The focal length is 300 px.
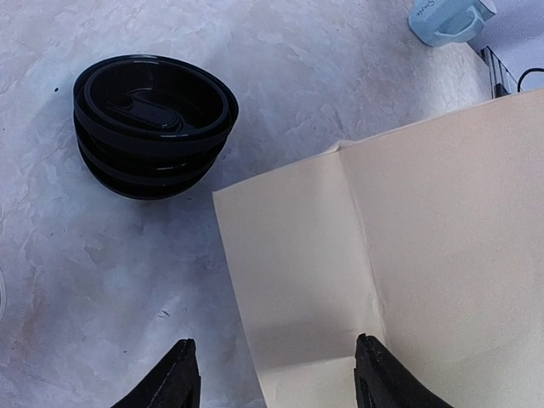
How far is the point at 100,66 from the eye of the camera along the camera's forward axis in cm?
13.6

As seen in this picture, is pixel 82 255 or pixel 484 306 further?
pixel 82 255

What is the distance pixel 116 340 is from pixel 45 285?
0.056 m

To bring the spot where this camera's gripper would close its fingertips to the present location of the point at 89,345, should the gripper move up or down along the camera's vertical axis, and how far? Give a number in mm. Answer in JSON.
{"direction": "down", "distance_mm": 35}

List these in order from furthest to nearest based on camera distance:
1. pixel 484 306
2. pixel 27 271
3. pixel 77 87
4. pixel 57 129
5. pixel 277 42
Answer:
pixel 277 42 > pixel 57 129 > pixel 27 271 > pixel 77 87 > pixel 484 306

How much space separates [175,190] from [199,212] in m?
0.031

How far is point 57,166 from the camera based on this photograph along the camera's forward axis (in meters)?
0.159

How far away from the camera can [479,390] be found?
0.071 metres

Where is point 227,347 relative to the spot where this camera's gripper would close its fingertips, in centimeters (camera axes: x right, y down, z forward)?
(-3.0, 4.0, 8.1)

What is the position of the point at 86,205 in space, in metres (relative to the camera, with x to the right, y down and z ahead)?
(-0.116, 0.000, 0.162)

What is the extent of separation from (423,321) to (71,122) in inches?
8.82

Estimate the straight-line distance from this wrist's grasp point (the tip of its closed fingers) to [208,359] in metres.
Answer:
0.098

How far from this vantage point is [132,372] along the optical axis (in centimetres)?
15.1

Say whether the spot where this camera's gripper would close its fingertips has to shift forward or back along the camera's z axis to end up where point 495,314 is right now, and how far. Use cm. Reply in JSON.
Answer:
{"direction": "back", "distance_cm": 2.0}

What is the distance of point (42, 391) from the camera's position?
4.88 inches

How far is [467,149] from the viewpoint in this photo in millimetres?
83

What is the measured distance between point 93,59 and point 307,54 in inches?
7.21

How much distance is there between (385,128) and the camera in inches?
10.38

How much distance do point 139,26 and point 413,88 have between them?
0.937 feet

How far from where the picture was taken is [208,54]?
215mm

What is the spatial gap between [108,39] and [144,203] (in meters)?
0.139

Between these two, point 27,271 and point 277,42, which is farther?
point 277,42

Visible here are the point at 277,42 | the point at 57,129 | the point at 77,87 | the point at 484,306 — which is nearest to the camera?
the point at 484,306

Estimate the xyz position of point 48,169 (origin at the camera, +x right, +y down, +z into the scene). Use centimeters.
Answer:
(-14.6, -2.3, 15.6)

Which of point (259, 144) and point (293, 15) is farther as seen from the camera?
point (293, 15)

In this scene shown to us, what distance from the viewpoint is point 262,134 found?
21.6 centimetres

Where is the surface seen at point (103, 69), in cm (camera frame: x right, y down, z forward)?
(-9.3, -7.4, 13.5)
